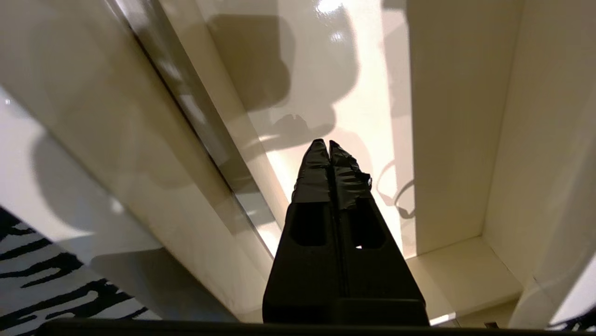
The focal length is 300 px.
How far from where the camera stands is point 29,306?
674 millimetres
